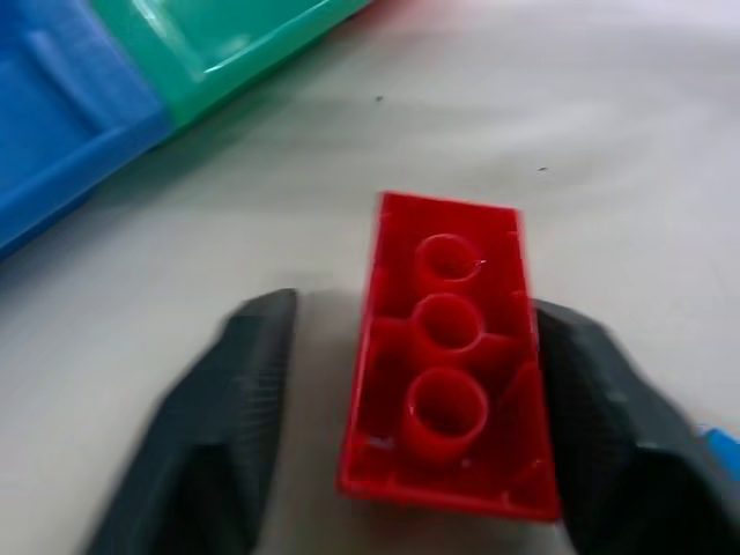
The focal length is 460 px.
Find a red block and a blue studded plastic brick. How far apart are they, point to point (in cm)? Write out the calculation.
Red block: at (448, 422), depth ≈ 8.0 cm
Blue studded plastic brick: at (81, 112), depth ≈ 10.2 cm
Difference in the image plane ≈ 10.1 cm
Depth difference = 10.2 - 8.0 = 2.2 cm
Distance = √(difference in the image plane² + depth difference²) = √(10.1² + 2.2²) = 10.3 cm
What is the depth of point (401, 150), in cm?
15.3
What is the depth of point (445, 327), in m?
0.086
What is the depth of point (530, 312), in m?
0.082
